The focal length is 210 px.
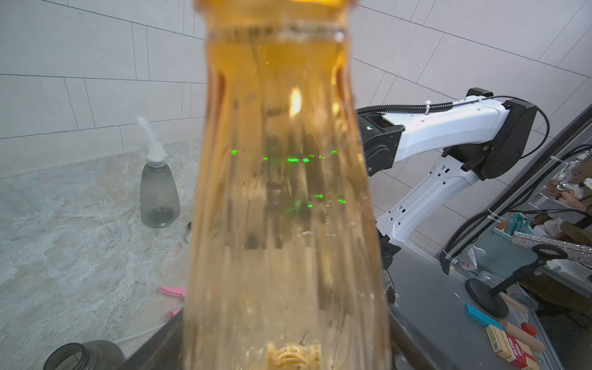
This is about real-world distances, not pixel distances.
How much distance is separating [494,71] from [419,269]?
21.39 inches

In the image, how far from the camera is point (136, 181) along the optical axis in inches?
21.85

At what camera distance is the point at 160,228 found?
0.473 meters

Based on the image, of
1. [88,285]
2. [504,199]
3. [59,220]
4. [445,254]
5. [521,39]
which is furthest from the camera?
[445,254]

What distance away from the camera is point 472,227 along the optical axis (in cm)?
66.1

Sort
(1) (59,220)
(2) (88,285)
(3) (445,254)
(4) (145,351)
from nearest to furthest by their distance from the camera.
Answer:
(4) (145,351)
(2) (88,285)
(1) (59,220)
(3) (445,254)

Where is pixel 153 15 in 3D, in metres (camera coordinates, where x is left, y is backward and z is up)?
(0.351, -0.544, 0.440)

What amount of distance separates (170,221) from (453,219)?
0.858 metres

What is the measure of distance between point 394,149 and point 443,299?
55.2 cm

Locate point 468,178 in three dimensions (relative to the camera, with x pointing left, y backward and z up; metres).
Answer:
(-0.328, -0.374, 0.026)

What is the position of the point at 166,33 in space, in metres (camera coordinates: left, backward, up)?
(0.342, -0.586, 0.425)

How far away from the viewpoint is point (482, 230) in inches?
25.07

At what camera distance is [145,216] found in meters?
0.459

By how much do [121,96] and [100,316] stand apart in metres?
0.528

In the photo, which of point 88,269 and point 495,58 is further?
point 495,58

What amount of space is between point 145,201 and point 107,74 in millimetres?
350

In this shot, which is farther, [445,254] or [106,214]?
[445,254]

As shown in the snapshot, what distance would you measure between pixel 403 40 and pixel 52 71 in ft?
2.857

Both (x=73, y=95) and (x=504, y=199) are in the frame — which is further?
(x=504, y=199)

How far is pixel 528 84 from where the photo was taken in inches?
20.06

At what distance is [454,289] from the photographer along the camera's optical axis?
25.09 inches

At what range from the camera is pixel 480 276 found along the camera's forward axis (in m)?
0.709

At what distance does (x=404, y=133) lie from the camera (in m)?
0.272
